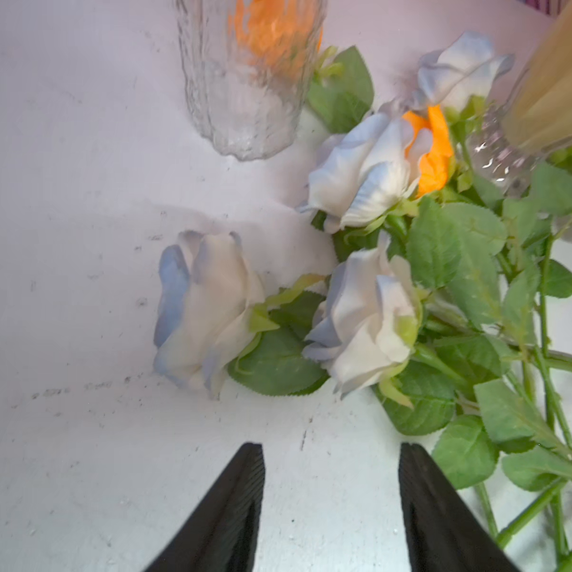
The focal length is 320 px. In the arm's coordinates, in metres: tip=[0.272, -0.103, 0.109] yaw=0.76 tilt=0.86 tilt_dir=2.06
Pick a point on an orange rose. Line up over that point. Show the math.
Orange rose: at (271, 29)
Going straight down, the gripper lands at: (278, 436)
Gap right in the picture ≈ -0.026 m
Gap up in the picture ≈ 0.170 m
Picture right, in the arm's axes = (cos(yaw), sin(yaw)) = (cos(0.76), sin(0.76)) = (0.725, 0.689)
Picture up, in the arm's axes = (-sin(yaw), cos(yaw)) = (-0.689, 0.725)
Move = gap right × picture right + gap up × picture up = -0.026 × (0.725, 0.689) + 0.170 × (-0.689, 0.725) = (-0.136, 0.105) m
Target = tip + move = (0.272, -0.103) + (-0.136, 0.105) = (0.136, 0.002) m
Distance to move = √((-0.136)² + 0.105²) = 0.172 m
Lined up before moving (within 0.02 m)? 0.172 ≥ 0.02, so no
